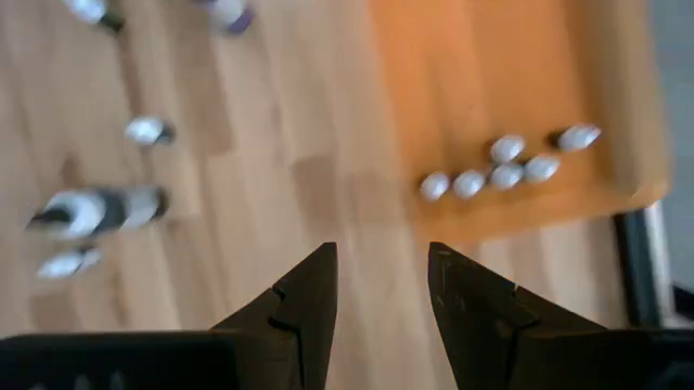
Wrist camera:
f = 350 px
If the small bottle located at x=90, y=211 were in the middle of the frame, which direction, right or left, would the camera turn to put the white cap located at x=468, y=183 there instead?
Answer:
right
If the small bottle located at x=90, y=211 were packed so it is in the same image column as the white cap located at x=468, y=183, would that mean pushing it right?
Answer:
yes
